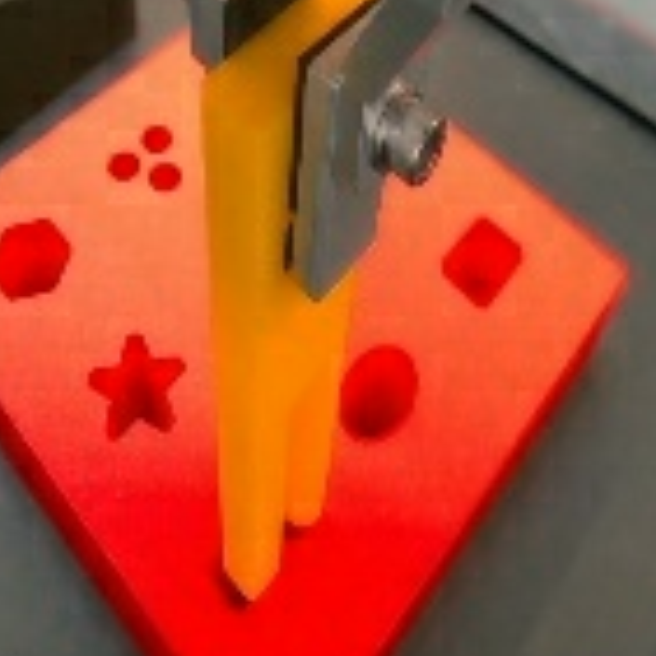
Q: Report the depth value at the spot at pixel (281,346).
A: 15.9 centimeters
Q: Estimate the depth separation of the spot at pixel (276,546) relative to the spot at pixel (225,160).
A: 10.2 centimeters
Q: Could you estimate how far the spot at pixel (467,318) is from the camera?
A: 31.2 centimeters
